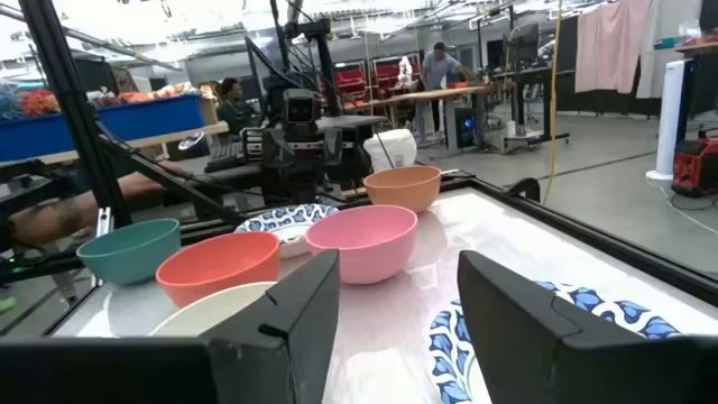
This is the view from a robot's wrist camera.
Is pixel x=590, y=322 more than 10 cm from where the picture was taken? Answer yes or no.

No

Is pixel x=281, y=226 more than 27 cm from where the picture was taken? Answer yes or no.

Yes

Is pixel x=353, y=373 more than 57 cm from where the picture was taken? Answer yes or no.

No

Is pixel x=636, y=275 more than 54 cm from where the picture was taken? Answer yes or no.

No

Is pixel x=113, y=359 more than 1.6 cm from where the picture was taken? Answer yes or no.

Yes

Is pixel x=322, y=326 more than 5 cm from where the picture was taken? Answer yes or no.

Yes

